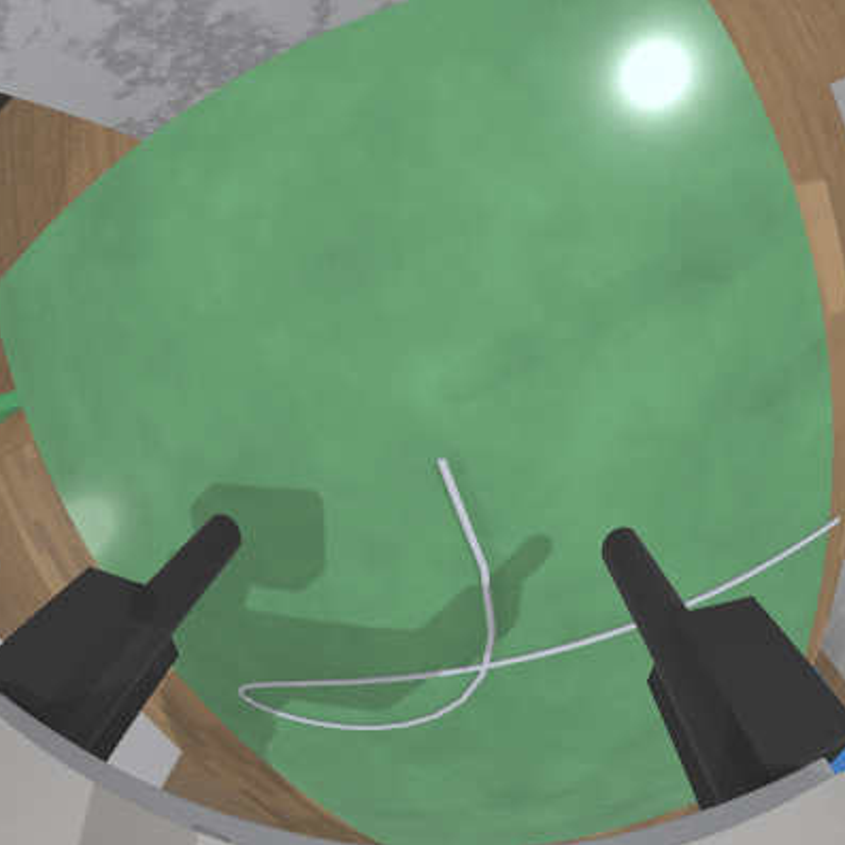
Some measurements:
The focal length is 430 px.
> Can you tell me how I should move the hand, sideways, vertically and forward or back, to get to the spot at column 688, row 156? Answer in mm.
93 mm right; 123 mm up; 30 mm forward
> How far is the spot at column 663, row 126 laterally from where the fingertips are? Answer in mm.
83 mm right
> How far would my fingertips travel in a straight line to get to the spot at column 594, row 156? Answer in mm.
~135 mm
